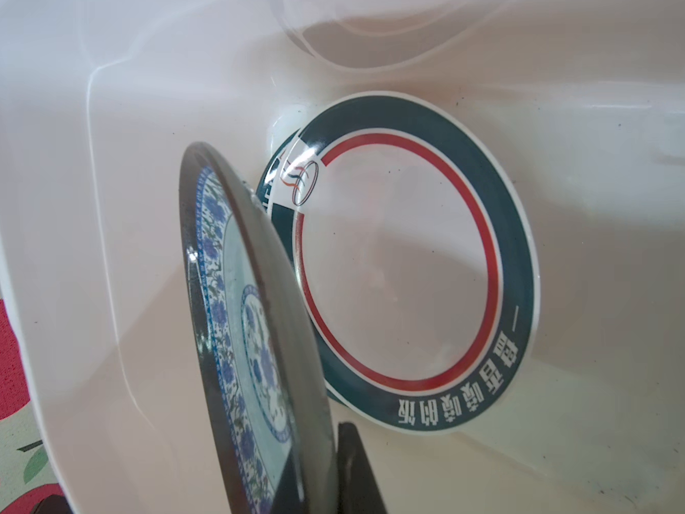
Question: What is the depth value of pixel (512, 233)? A rough figure will do.
Answer: I'd say 0.15 metres.

Question: How far back from the lens is pixel (489, 304)? A rough figure will do.
Answer: The camera is 0.17 metres from pixel (489, 304).

Question: What's the depth to pixel (85, 248)? A rough figure will do.
Answer: About 0.20 metres from the camera.

Question: In this picture, how far from the camera is pixel (160, 21)? A rough figure will do.
Answer: Its depth is about 0.18 metres.

